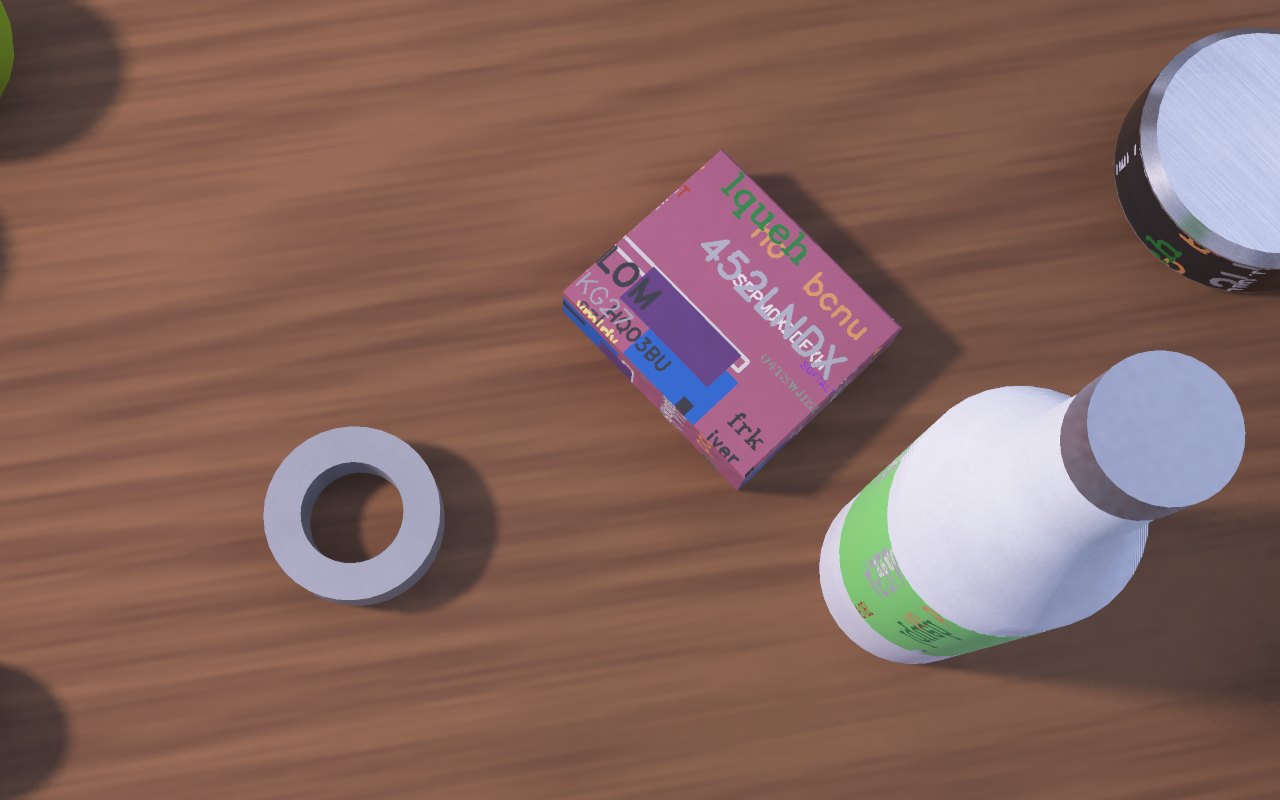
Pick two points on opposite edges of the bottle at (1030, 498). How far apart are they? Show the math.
Actual size ≈ 5.8 cm
Opposite edges: (1000, 388), (1065, 625)
Size in the image = √((1065 - 1000)² + (625 - 388)²) = 246 px
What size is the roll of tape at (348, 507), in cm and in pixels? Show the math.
Actual size ≈ 5.7 cm
Opposite edges: (313, 437), (393, 597)
Size in the image = √((393 - 313)² + (597 - 437)²) = 179 px
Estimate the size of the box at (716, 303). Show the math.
Actual size ≈ 8.4 cm
Opposite edges: (639, 223), (820, 410)
Size in the image = √((820 - 639)² + (410 - 223)²) = 260 px
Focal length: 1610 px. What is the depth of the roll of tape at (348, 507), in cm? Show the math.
Depth = focal length · actual size / size in the image = 1610 · 5.7 / 179 = 51.3 cm
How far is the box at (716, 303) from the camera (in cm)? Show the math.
Depth = focal length · actual size / size in the image = 1610 · 8.4 / 260 = 52.0 cm
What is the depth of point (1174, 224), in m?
0.524
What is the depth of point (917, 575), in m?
0.397
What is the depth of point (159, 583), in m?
0.514
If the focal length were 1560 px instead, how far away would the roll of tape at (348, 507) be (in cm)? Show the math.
Depth = focal length · actual size / size in the image = 1560 · 5.7 / 179 = 49.7 cm
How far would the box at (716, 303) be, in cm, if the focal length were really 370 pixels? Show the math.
Depth = focal length · actual size / size in the image = 370 · 8.4 / 260 = 12.0 cm
